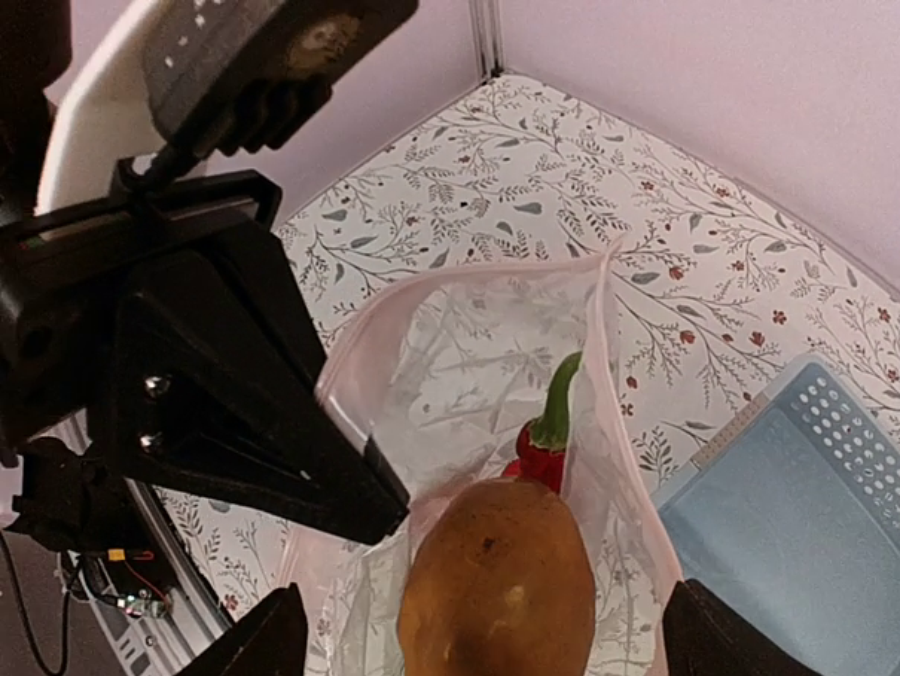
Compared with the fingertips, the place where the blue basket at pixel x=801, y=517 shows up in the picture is higher.
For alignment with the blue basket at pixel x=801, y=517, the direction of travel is right.
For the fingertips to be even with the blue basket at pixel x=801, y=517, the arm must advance 20.0 cm.
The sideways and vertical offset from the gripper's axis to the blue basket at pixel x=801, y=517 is 27.4 cm to the right and 19.0 cm down.
